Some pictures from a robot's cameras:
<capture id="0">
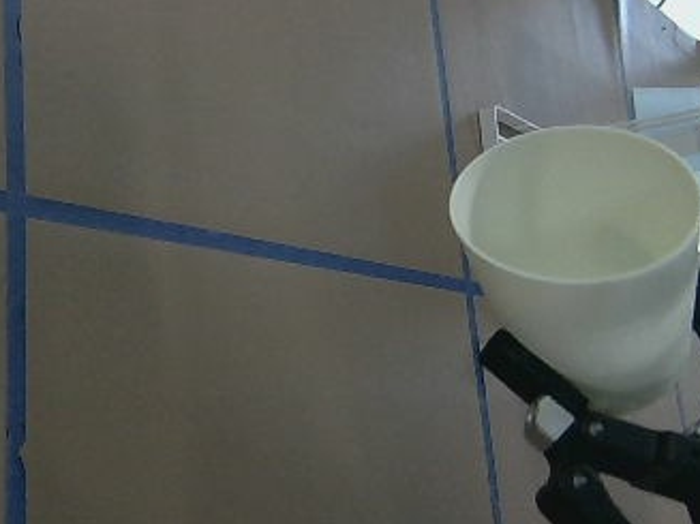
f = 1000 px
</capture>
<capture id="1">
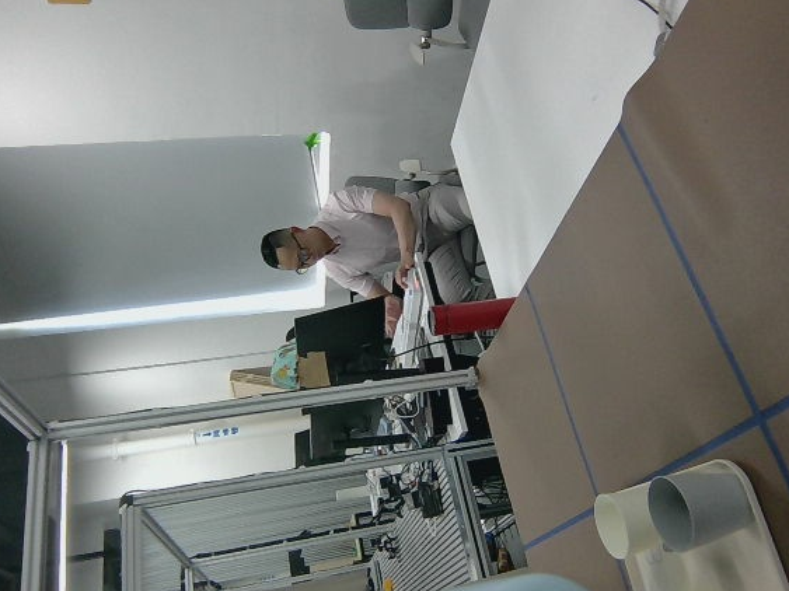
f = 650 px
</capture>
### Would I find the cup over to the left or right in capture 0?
right

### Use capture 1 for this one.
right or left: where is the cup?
right

